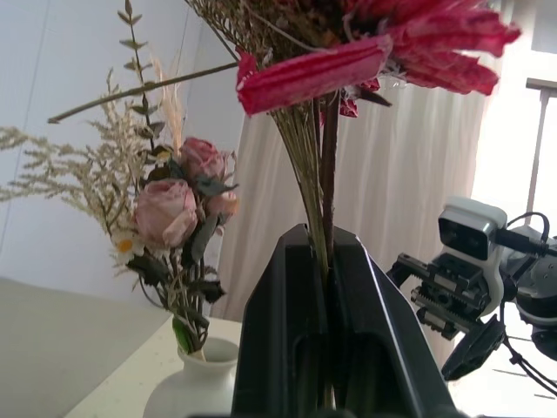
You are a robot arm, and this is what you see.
Q: Find the distance between the spot at pixel (x=532, y=291) and the spot at pixel (x=138, y=209). Report lengths in inches. Just the number.
A: 14.2
Q: Which is the more distant of the spot at pixel (x=218, y=291) and the spot at pixel (x=190, y=328)?
A: spot at pixel (x=190, y=328)
Q: Please report the distance between the lens and the spot at pixel (x=138, y=209). Report lengths in inches. Just the number.
A: 7.7
Q: The spot at pixel (x=52, y=16) and the spot at pixel (x=218, y=291): distance in inches? Just the number.
A: 34.6
Q: Does the spot at pixel (x=52, y=16) lie farther from the camera than the spot at pixel (x=532, y=291)? Return a boolean.
A: True
Q: How far does the spot at pixel (x=442, y=399) lie from the point of view of this shot in inches? Just the number.
A: 2.2
Q: quick q: the spot at pixel (x=321, y=190) under 1 inch from the cam? Return a boolean.
A: False
Q: What distance separates the spot at pixel (x=442, y=399) from the spot at pixel (x=190, y=328) in inches? Just the number.
A: 8.5
